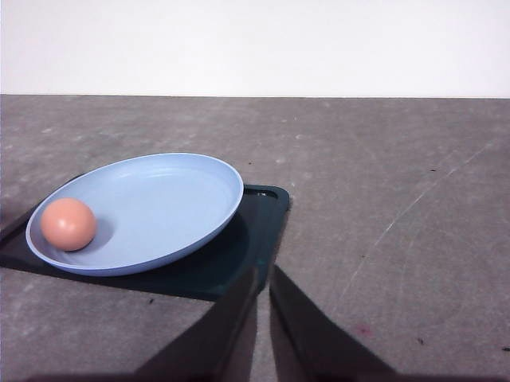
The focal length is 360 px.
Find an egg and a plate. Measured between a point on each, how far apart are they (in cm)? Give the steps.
Egg: pixel (68, 220), depth ~ 30.7 cm
Plate: pixel (158, 206), depth ~ 37.9 cm
Difference in the image plane ~ 5.6 cm
Depth difference = 37.9 - 30.7 = 7.2 cm
Straight-line distance = sqrt(difference in the image plane**2 + depth difference**2) = sqrt(5.6**2 + 7.2**2) = 9.1 cm
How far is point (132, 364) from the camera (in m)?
0.236
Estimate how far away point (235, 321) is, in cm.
8.4
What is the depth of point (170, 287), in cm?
28.5
